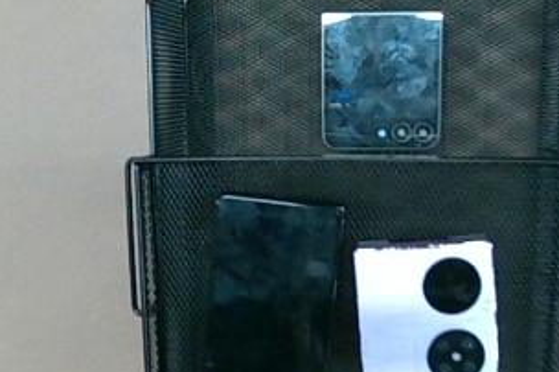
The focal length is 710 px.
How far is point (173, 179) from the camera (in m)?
0.395
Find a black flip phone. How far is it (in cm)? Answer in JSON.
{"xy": [274, 266], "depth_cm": 39.5}
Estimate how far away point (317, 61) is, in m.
0.512
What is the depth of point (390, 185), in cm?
52.0
